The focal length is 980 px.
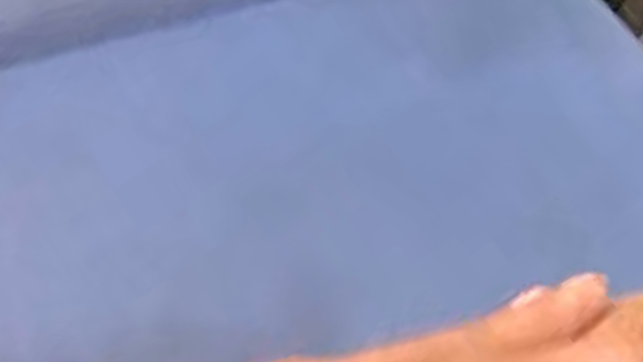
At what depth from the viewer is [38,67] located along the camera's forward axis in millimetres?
839

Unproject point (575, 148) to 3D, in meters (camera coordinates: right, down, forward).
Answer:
(0.231, -0.031, 0.914)

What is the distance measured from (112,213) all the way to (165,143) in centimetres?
7.5

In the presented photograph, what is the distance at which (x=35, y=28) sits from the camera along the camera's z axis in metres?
0.845

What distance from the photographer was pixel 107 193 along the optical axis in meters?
0.845

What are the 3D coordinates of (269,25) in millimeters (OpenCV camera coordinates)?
(-48, -141, 882)

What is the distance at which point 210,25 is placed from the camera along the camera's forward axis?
87.3 cm

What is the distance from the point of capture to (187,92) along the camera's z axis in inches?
33.98

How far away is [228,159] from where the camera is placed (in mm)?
874

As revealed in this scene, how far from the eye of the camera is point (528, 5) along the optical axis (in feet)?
3.083

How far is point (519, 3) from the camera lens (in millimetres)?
938

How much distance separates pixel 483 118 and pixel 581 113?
0.315 feet

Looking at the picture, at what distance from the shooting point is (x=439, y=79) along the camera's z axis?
903 mm

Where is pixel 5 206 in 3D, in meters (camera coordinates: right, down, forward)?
(-0.266, 0.021, 0.819)

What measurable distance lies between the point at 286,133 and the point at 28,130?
0.742ft
